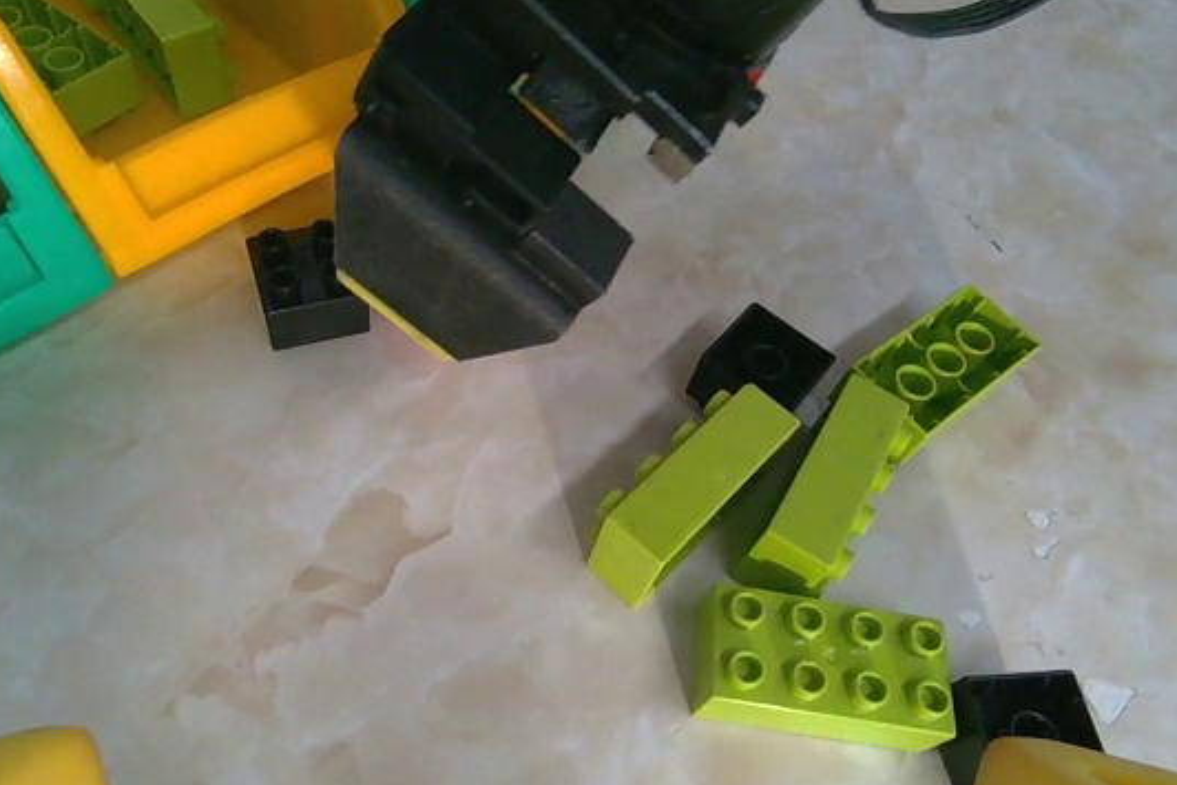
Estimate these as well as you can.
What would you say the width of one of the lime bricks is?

One of the lime bricks is roughly 34 millimetres across.

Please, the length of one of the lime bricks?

The longest side of one of the lime bricks is approximately 64 millimetres.

